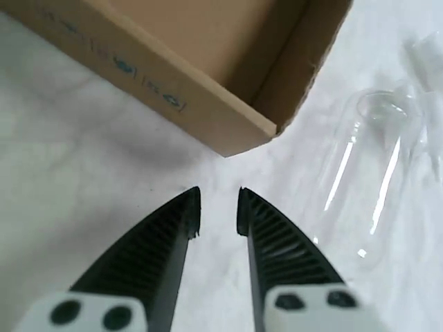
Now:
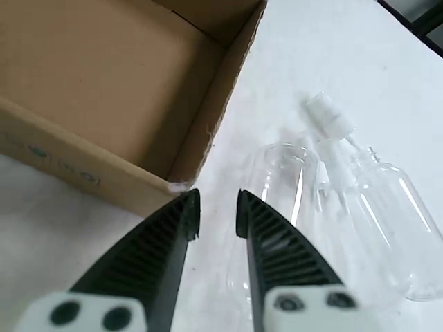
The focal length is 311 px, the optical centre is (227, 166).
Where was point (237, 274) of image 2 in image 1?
[307, 228]
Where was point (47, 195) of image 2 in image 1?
[124, 117]
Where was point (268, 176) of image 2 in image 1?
[356, 128]
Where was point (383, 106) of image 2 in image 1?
out of view
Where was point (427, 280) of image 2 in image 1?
out of view
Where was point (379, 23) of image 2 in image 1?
out of view
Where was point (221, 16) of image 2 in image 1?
out of view
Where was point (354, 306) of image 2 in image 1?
on the gripper
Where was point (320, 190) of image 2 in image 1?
[411, 150]
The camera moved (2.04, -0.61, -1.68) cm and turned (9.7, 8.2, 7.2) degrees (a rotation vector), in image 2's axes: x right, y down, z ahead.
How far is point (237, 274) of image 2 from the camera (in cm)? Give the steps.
Same point in image 1: (307, 228)
Lens distortion: small
With the camera's turn undone = (307, 228) rotated by (-9.7, -8.2, -7.2) degrees = (274, 274)
Parallax in x = 274 - 237 = 37 px
Pixels from centre = 274 - 227 = 47 px
Depth = (focal length * move right - pixels from centre * move ahead) / parallax = (311 * 2.04 - 47 * (-1.68)) / 37 = (634.44 - (-78.96)) / 37 = 713.4 / 37 = 19.3 cm
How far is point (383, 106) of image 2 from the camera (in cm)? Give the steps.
Same point in image 1: out of view, so can't triangulate
Depth: about 33.0 cm
